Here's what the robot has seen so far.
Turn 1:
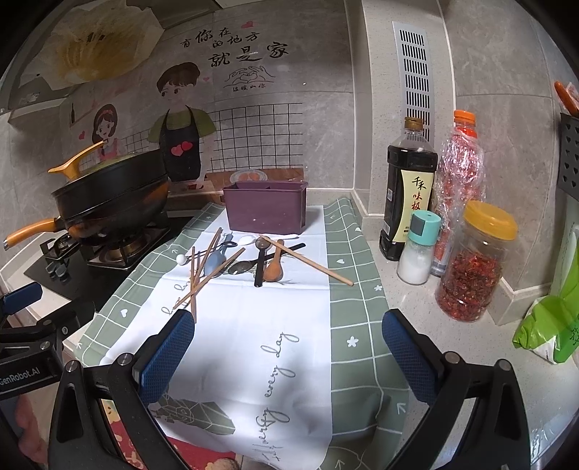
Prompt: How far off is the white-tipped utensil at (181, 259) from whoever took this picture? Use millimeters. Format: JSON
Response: {"result_mm": 414}

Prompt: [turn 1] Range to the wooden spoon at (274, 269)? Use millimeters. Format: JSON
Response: {"result_mm": 380}

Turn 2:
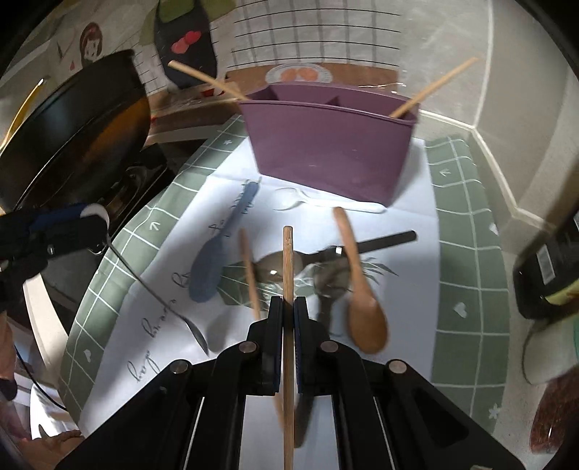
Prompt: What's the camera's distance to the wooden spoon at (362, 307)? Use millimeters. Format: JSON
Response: {"result_mm": 167}

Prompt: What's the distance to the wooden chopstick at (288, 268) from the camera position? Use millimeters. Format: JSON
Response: {"result_mm": 140}

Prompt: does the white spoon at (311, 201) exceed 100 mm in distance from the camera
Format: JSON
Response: {"result": true}

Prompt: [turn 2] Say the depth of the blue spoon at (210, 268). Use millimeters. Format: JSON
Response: {"result_mm": 213}

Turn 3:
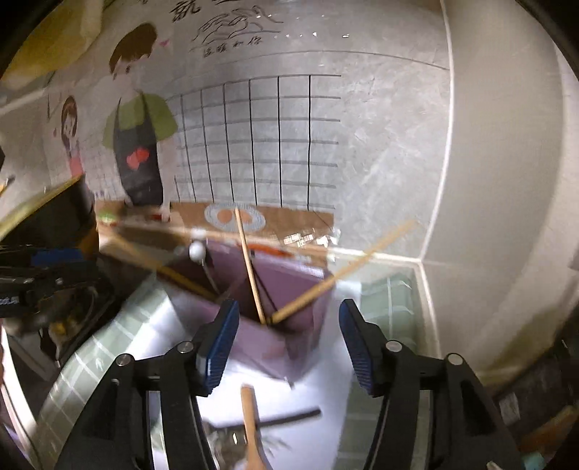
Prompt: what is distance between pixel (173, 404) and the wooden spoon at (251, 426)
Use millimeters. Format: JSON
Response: {"result_mm": 187}

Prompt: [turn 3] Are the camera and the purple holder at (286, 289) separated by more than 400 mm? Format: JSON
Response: {"result": false}

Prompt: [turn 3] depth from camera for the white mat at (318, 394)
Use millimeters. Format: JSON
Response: {"result_mm": 207}

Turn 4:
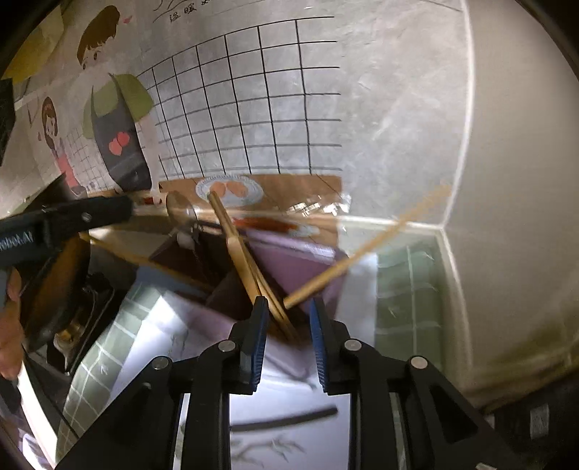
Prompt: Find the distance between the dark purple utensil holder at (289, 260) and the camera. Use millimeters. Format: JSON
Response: {"result_mm": 194}

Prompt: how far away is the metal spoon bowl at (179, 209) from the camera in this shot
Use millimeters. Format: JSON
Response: {"result_mm": 210}

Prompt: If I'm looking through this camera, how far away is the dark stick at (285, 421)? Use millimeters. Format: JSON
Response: {"result_mm": 167}

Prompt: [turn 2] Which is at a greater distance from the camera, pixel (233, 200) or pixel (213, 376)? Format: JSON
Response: {"result": "pixel (233, 200)"}

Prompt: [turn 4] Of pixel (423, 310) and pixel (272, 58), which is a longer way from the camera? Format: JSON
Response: {"result": "pixel (423, 310)"}

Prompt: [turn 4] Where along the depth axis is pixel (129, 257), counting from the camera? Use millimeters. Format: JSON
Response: {"result_mm": 184}

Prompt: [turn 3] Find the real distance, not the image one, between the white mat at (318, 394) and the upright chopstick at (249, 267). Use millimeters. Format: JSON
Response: {"result_mm": 164}

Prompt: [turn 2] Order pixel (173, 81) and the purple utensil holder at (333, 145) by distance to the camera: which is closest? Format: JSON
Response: {"result": "purple utensil holder at (333, 145)"}

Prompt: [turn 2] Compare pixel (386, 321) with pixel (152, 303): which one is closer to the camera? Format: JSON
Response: {"result": "pixel (386, 321)"}

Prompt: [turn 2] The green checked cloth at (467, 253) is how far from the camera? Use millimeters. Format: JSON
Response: {"result_mm": 178}

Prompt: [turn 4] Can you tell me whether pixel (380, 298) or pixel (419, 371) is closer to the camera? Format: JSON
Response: {"result": "pixel (419, 371)"}

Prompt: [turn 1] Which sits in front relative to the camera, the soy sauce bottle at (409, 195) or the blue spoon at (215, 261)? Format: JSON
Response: {"result": "soy sauce bottle"}

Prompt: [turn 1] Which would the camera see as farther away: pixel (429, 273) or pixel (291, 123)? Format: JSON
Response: {"result": "pixel (291, 123)"}

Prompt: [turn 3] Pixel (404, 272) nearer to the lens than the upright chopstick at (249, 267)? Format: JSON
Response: {"result": false}

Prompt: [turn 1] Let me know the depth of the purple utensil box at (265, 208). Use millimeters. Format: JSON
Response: {"result_mm": 484}

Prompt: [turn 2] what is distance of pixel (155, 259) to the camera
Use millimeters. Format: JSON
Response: {"result_mm": 225}

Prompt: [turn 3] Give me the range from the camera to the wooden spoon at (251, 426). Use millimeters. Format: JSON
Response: {"result_mm": 169}

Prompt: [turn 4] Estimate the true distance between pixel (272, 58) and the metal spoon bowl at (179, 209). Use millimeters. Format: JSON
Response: {"result_mm": 191}

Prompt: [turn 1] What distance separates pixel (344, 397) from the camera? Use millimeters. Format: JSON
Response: {"result_mm": 173}

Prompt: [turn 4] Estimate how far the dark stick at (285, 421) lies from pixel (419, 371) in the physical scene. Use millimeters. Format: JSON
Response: {"result_mm": 175}

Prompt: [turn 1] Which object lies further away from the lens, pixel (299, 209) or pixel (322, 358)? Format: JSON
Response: {"result": "pixel (299, 209)"}

